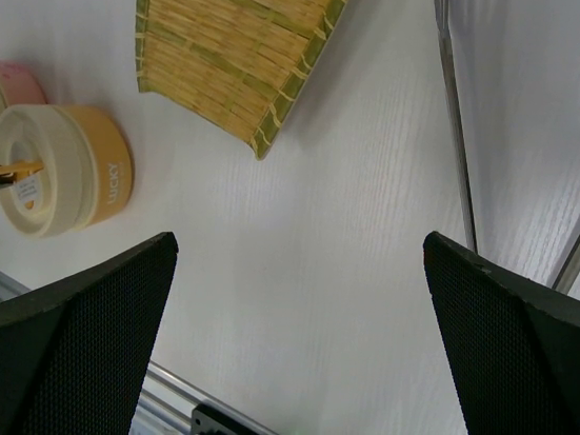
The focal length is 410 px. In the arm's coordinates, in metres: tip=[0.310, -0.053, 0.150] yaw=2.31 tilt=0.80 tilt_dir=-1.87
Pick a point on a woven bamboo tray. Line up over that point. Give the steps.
Woven bamboo tray: at (240, 7)
Where the gripper would land: (396, 178)
Error right in the picture ~ -0.111 m
Error up in the picture ~ 0.112 m
Picture right, in the arm's axes = (cos(yaw), sin(yaw)) = (cos(2.31), sin(2.31)) = (-0.674, 0.739)
Picture up, in the arm's axes = (-sin(yaw), cos(yaw)) = (-0.739, -0.674)
Move = error right * picture right + error up * picture up = -0.111 * (-0.674, 0.739) + 0.112 * (-0.739, -0.674) = (-0.008, -0.158) m
Goal = tip + move = (0.310, -0.053) + (-0.008, -0.158) = (0.302, -0.211) m
Length of the move = sqrt((-0.008)**2 + (-0.158)**2) = 0.158 m
Lined up already (within 0.02 m)? 0.158 >= 0.02, so no
